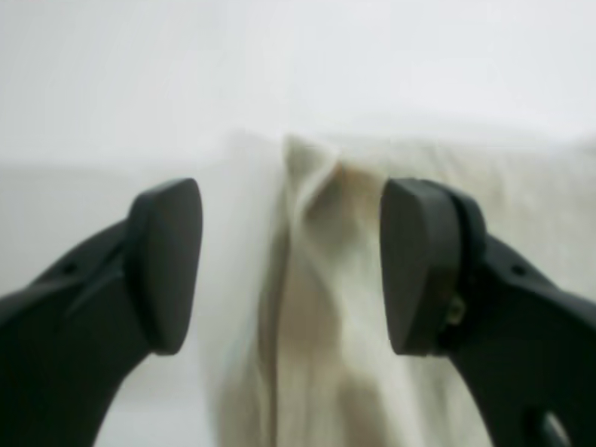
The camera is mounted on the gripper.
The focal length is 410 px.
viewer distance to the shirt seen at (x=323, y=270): 14 cm.
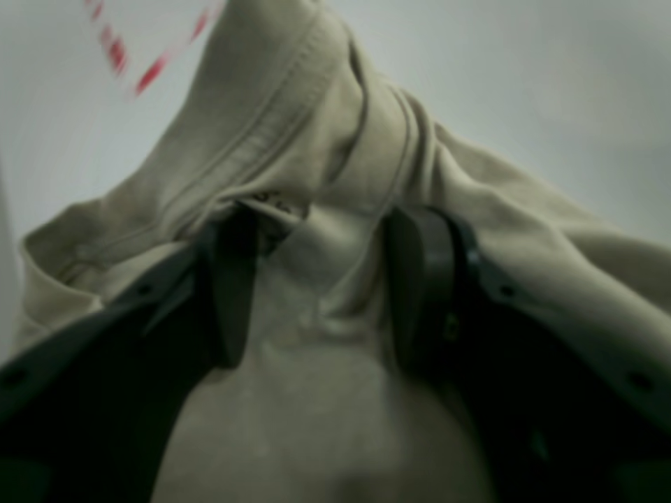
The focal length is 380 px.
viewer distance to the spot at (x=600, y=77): 10 cm.
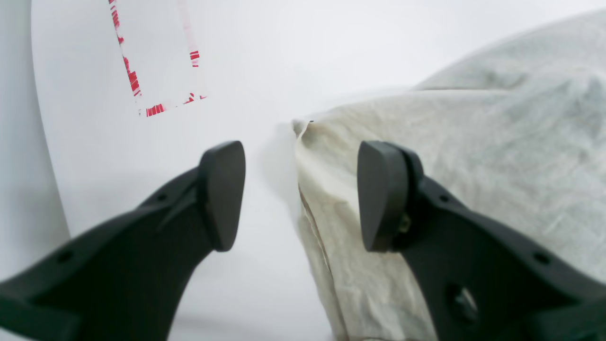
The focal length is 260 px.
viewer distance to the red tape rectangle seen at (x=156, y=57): 26 cm.
